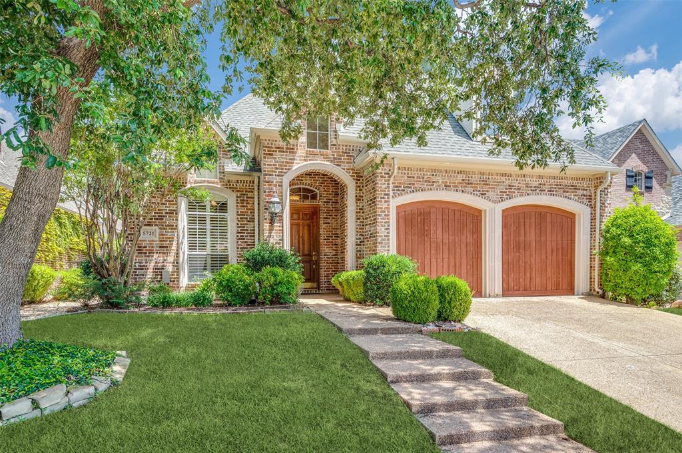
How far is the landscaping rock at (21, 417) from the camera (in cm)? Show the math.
Opposite edges: (0, 422), (41, 412)
Actual size: about 35.4 cm
Apparent size = sqrt((41 - 0)^2 + (422 - 412)^2) = 42 px
Focal length: about 370 px
Depth = focal length * actual size / apparent size = 370 * 35.4 / 42 = 311.9 cm
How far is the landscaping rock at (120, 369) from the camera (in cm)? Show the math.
Opposite edges: (124, 357), (114, 380)
Actual size: about 27.3 cm
Apparent size = sqrt((124 - 114)^2 + (380 - 357)^2) = 25 px
Depth = focal length * actual size / apparent size = 370 * 27.3 / 25 = 404.0 cm
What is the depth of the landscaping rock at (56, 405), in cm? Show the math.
Opposite edges: (42, 414), (68, 399)
Actual size: about 26.0 cm
Apparent size = sqrt((68 - 42)^2 + (414 - 399)^2) = 30 px
Depth = focal length * actual size / apparent size = 370 * 26.0 / 30 = 320.7 cm
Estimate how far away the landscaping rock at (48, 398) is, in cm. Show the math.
Opposite edges: (31, 399), (66, 386)
Actual size: about 31.9 cm
Apparent size = sqrt((66 - 31)^2 + (399 - 386)^2) = 37 px
Depth = focal length * actual size / apparent size = 370 * 31.9 / 37 = 319.0 cm
